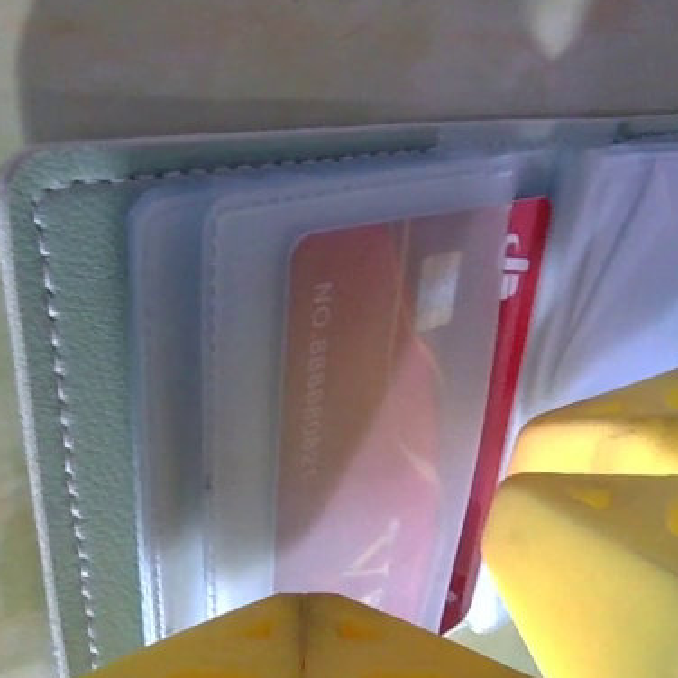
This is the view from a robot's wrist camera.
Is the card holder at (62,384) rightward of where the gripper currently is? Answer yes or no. no
